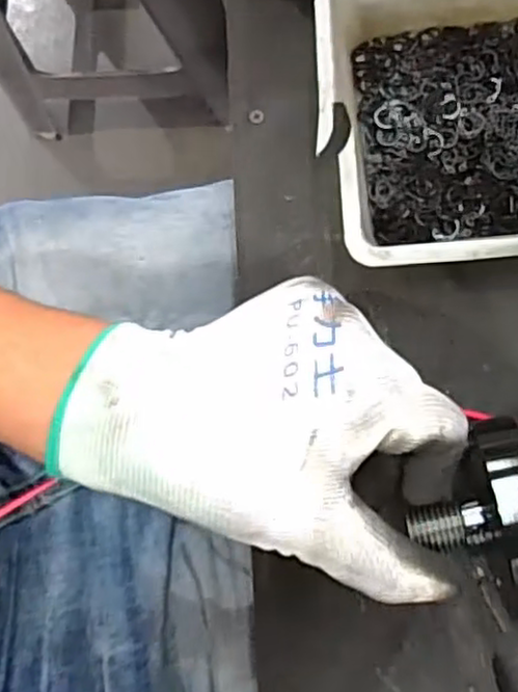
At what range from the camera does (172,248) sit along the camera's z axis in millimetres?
487

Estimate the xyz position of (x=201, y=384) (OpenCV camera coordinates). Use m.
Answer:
(-0.019, 0.012, 0.273)

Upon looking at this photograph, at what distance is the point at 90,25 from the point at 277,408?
117.5 centimetres

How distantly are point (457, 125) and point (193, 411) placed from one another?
0.601ft

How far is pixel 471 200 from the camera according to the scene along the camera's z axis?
1.049 feet

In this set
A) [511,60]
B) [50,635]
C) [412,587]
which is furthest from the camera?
[50,635]

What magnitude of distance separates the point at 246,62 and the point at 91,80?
742 millimetres

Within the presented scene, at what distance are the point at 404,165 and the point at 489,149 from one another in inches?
1.67

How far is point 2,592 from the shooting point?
451 millimetres

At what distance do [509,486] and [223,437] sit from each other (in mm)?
105

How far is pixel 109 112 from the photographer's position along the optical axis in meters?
1.164

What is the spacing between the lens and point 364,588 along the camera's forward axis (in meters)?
0.274

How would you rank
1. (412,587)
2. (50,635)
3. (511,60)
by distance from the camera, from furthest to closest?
(50,635)
(511,60)
(412,587)

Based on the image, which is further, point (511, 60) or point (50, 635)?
point (50, 635)

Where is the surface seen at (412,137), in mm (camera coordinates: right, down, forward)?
(74, -100, 328)

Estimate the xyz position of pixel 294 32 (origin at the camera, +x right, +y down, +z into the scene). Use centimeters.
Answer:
(1.7, -16.1, 34.5)

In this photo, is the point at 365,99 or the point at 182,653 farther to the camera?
the point at 182,653

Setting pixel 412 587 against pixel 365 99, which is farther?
pixel 365 99

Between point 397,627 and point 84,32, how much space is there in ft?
3.908

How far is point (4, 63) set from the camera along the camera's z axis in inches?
36.42

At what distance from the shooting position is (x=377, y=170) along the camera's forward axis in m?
0.329

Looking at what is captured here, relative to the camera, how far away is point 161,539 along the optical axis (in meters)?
0.499

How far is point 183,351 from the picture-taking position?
29.1cm
